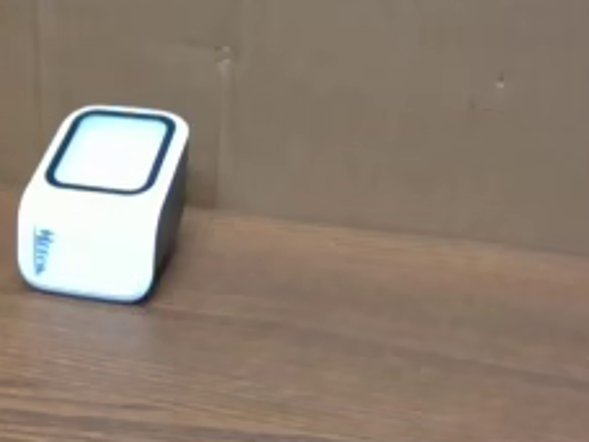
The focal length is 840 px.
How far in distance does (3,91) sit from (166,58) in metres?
0.143

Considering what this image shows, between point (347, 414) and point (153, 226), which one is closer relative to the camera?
point (347, 414)

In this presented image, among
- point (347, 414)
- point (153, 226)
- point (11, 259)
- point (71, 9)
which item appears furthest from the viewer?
point (71, 9)

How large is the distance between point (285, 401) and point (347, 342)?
2.75 inches

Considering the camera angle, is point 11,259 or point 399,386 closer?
point 399,386

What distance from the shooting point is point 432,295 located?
0.550 m

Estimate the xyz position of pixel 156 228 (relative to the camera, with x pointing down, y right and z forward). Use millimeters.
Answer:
(5, -84, 495)

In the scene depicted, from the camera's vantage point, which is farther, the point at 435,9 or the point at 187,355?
the point at 435,9

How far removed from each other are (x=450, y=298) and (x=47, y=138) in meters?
0.336

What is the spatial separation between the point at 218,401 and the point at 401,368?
107 millimetres

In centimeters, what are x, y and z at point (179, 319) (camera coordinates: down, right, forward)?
(5.9, -7.0, 49.7)

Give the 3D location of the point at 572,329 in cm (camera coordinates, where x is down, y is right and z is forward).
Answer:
(6.4, 16.1, 52.3)

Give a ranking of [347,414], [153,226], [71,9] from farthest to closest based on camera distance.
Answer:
[71,9], [153,226], [347,414]

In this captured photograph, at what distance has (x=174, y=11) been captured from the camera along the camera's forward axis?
599mm

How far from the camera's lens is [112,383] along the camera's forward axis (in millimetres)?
432

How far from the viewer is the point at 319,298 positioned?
53.5 centimetres

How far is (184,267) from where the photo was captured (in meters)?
0.559

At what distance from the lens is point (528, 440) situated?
42.1 centimetres

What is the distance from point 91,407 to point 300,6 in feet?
1.025

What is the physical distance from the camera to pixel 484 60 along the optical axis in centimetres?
57.6

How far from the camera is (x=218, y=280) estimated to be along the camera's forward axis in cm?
54.7

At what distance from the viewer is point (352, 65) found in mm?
592

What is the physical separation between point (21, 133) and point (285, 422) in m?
0.368
